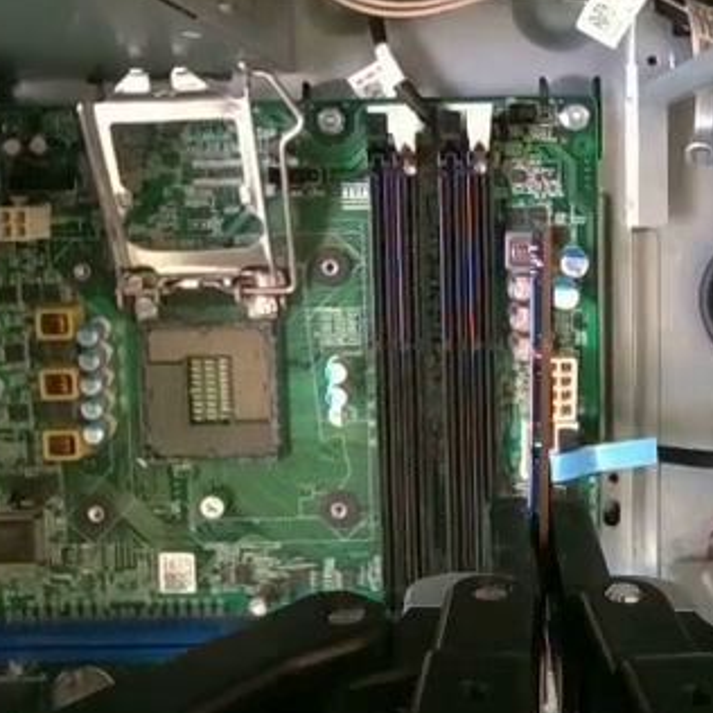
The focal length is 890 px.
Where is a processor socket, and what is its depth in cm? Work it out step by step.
Position in the image: (208, 380)
Edge pixels: (143, 390), (276, 390)
Size in the image = 276 - 143 = 133 px
Physical size: about 4.0 cm
Distance from the camera = focal length * physical size / size in the image = 890 * 4.0 / 133 = 26.8 cm
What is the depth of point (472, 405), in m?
0.265
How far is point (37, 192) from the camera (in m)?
0.263
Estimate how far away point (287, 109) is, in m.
0.264
